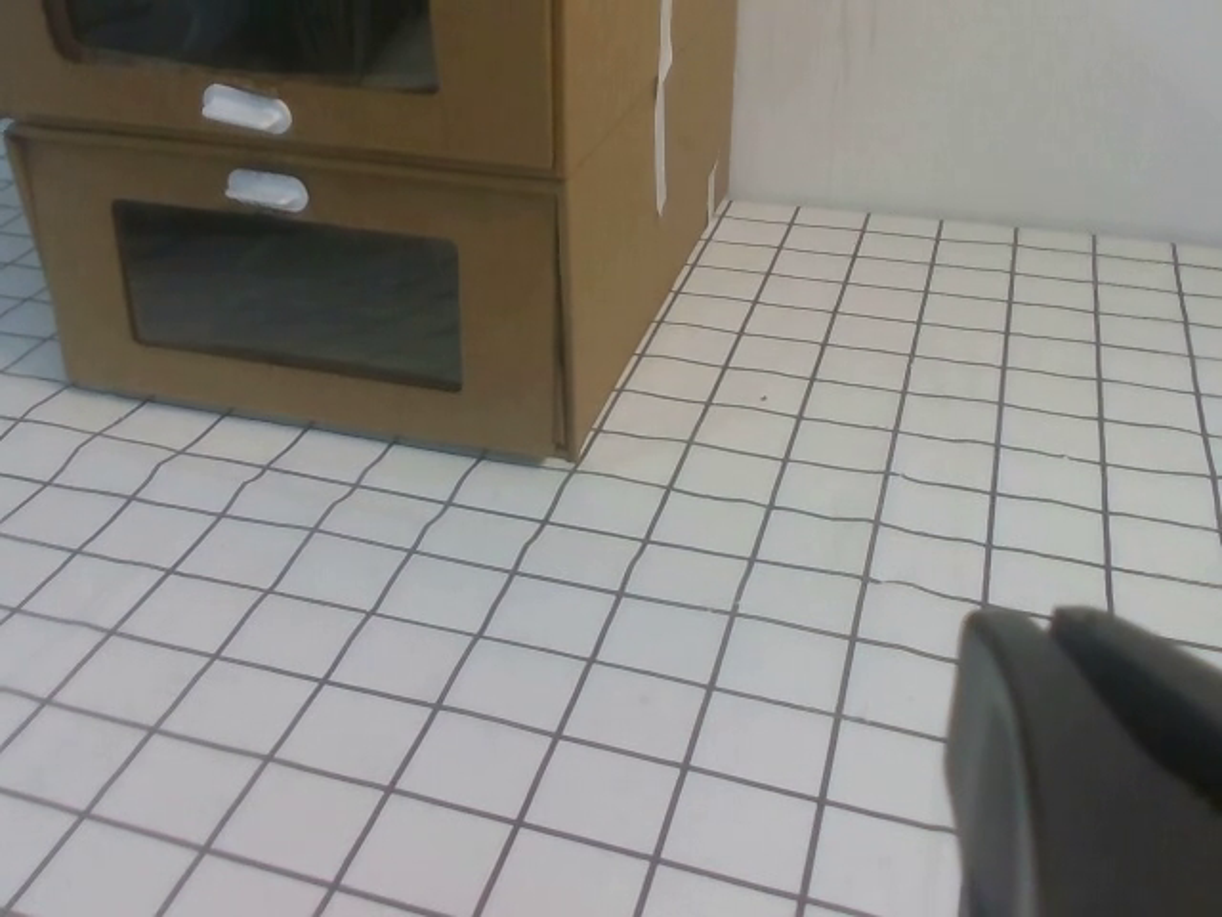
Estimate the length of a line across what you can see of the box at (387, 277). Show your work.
Real size ≈ 37.9 cm
Endpoints: (60, 328), (702, 228)
Size in the image = sqrt((702 - 60)^2 + (328 - 228)^2) = 650 px
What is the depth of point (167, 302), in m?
0.568
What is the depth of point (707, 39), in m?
0.673
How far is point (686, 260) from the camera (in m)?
0.736
